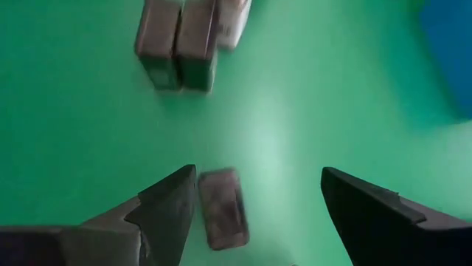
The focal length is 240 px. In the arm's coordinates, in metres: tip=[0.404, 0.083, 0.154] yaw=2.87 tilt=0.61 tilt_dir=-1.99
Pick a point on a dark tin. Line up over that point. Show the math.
Dark tin: at (222, 208)
Where the gripper would land: (243, 182)
Gap right in the image ≈ -0.016 m
Gap up in the image ≈ -0.019 m
Image right, in the arm's axes = (cos(yaw), sin(yaw)) = (cos(2.87), sin(2.87)) = (-0.963, 0.268)
Image up, in the arm's axes = (-sin(yaw), cos(yaw)) = (-0.268, -0.963)
Move = gap right * image right + gap up * image up = -0.016 * (-0.963, 0.268) + (-0.019) * (-0.268, -0.963) = (0.021, 0.014) m
Goal = tip + move = (0.404, 0.083) + (0.021, 0.014) = (0.425, 0.097) m
Length of the move = sqrt(0.021^2 + 0.014^2) = 0.025 m
Lined up before moving (within 0.02 m)? 0.025 >= 0.02, so no
